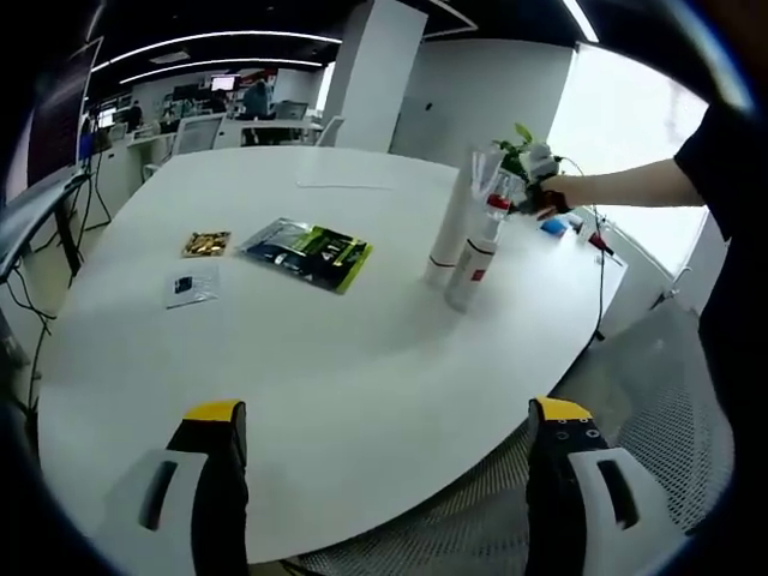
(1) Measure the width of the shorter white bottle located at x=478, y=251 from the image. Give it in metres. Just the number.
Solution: 0.032
